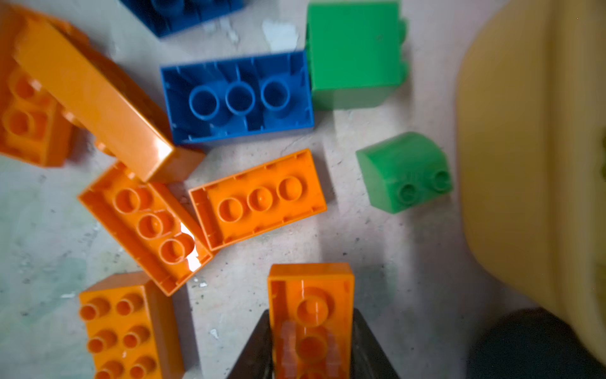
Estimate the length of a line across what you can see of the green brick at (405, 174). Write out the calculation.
Actual span ≈ 3.6 cm
Edges: (392, 137), (417, 204)
Span in pixels = √((417 - 392)² + (204 - 137)²) = 72 px
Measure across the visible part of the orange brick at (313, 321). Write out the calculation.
Actual span ≈ 3.0 cm
Edges: (270, 321), (352, 321)
Span in pixels = 352 - 270 = 82 px
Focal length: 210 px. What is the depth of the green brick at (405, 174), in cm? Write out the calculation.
Distance = focal length × actual span / span in pixels = 210 × 3.6 / 72 = 10.5 cm
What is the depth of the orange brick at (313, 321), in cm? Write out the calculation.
Distance = focal length × actual span / span in pixels = 210 × 3.0 / 82 = 7.7 cm
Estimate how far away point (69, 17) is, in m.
0.108
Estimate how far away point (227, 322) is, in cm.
12.8
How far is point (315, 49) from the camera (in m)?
0.087
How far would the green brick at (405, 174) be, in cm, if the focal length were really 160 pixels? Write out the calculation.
Distance = focal length × actual span / span in pixels = 160 × 3.6 / 72 = 8.0 cm
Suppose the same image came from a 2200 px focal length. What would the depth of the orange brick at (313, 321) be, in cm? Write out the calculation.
Distance = focal length × actual span / span in pixels = 2200 × 3.0 / 82 = 80.5 cm
